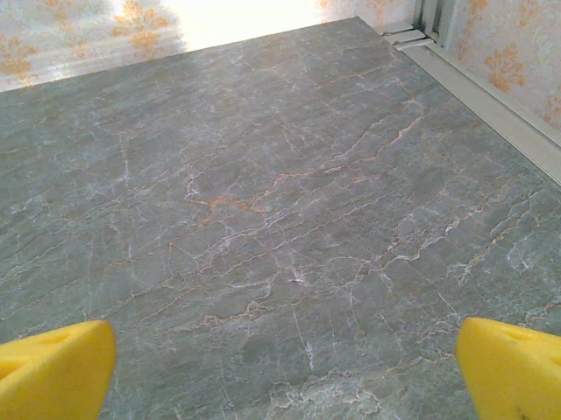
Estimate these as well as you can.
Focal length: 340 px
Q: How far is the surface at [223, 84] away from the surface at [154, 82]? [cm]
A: That's roughly 8.0 cm.
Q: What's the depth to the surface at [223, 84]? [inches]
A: It's 13.5 in away.
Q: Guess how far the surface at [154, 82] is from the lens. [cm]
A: About 36.3 cm from the camera.
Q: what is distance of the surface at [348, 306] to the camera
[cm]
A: Roughly 17.3 cm.
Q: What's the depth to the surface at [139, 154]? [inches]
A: It's roughly 11.0 in from the lens.
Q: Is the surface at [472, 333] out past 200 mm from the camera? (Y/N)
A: N
